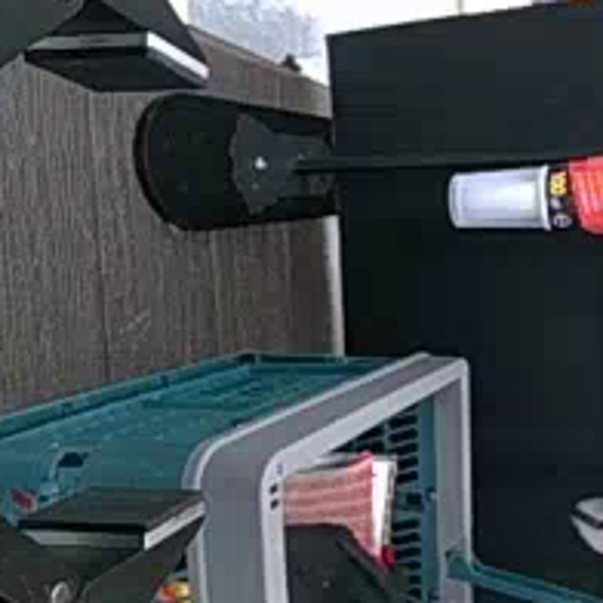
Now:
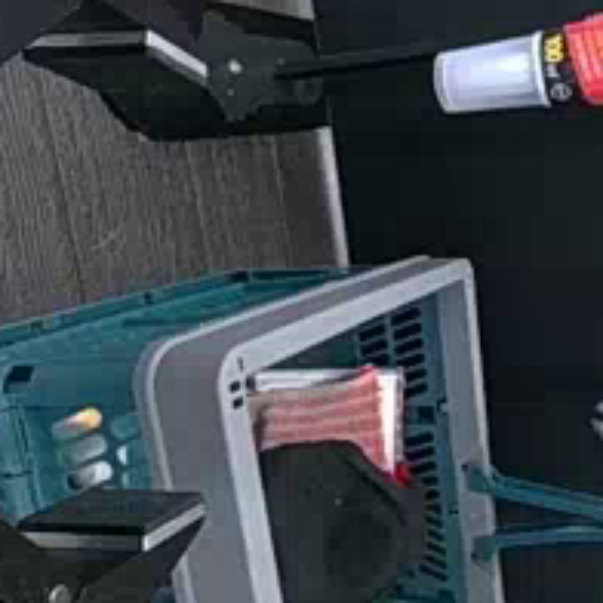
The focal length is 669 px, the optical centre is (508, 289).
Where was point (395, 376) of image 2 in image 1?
[388, 464]
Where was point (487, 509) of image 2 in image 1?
[466, 596]
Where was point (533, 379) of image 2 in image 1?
[513, 468]
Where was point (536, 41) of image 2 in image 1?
[543, 175]
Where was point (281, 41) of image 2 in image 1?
[303, 139]
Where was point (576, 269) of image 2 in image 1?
[560, 366]
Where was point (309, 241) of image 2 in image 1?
[309, 324]
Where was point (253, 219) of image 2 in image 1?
[262, 303]
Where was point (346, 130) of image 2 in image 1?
[352, 221]
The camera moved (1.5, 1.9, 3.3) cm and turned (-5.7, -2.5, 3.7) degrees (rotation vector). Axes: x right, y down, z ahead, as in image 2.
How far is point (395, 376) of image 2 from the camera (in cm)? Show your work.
In image 1: (388, 464)
Lens distortion: small
Without the rotation = (388, 464) rotated by (5.7, 2.5, -3.7) degrees = (429, 400)
Shift in x = 429 - 395 = 34 px
Pixels from centre = 429 - 508 = -79 px
Depth = (focal length * move right - pixels from centre * move ahead) / shift = (669 * 1.5 - (-79) * 3.3) / 34 = (1003.5 - (-260.7)) / 34 = 1264.2 / 34 = 37.2 cm
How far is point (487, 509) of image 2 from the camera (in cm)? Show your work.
In image 1: (466, 596)
Lens distortion: small
Without the rotation = (466, 596) rotated by (5.7, 2.5, -3.7) degrees = (513, 519)
Shift in x = 513 - 487 = 26 px
Pixels from centre = 513 - 508 = 5 px
Depth = (focal length * move right - pixels from centre * move ahead) / shift = (669 * 1.5 - 5 * 3.3) / 26 = (1003.5 - 16.5) / 26 = 987 / 26 = 38.0 cm
